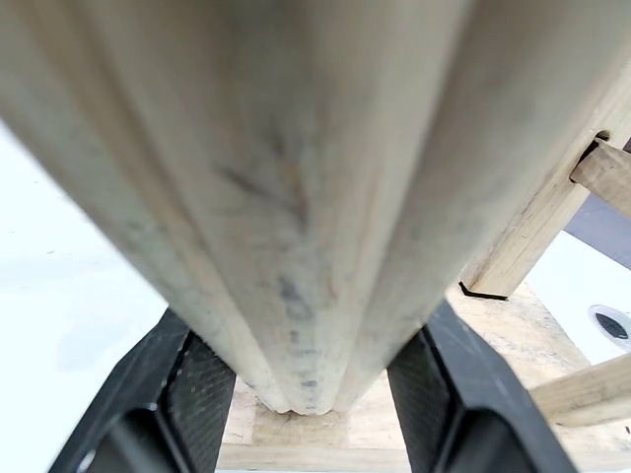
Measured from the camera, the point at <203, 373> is 0.07 meters away.
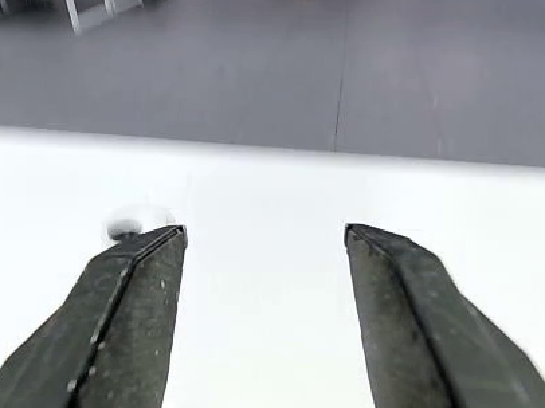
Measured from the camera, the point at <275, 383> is 0.23 meters away.
